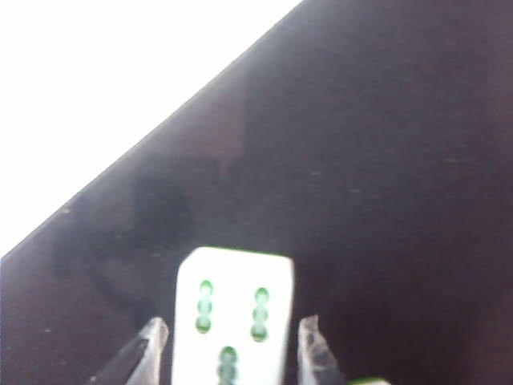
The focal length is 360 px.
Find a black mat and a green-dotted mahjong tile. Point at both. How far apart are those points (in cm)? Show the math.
Black mat: pixel (361, 160), depth ≈ 12.0 cm
Green-dotted mahjong tile: pixel (234, 308), depth ≈ 10.7 cm
Difference across the image ≈ 6.0 cm
Depth difference = 12.0 - 10.7 = 1.3 cm
Total distance = √(difference across the image² + depth difference²) = √(6.0² + 1.3²) = 6.1 cm
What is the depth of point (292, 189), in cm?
12.3
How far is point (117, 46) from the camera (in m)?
0.126
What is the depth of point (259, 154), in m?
0.123
